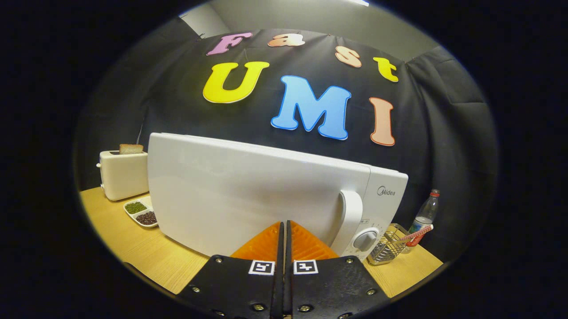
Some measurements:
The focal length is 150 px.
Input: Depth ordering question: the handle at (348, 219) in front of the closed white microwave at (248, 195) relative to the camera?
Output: yep
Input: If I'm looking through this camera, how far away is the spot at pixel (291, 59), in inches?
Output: 22.6 inches
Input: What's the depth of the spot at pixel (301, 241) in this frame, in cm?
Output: 10.6 centimeters
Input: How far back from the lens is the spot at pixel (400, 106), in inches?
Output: 23.0 inches
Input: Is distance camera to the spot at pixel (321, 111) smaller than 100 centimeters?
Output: yep
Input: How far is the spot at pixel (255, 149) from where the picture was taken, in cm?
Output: 14.6 centimeters
